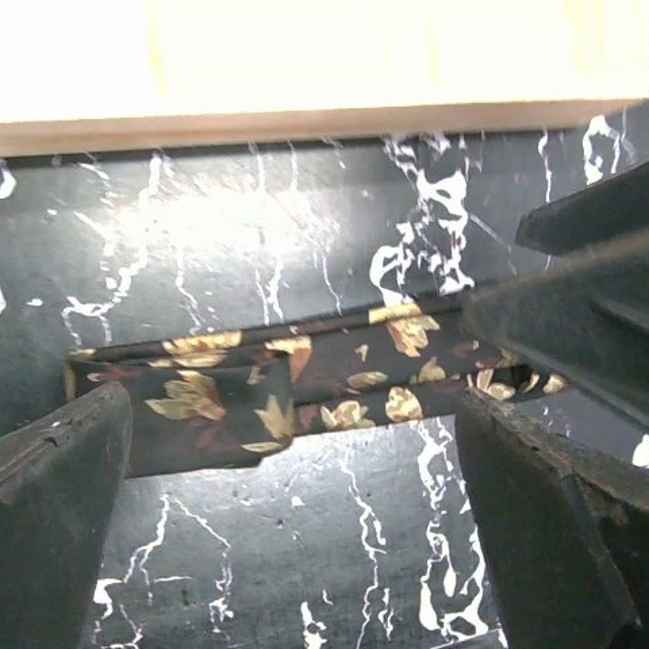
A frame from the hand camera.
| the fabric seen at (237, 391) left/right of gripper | left |
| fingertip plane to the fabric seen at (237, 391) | 1.8 in |
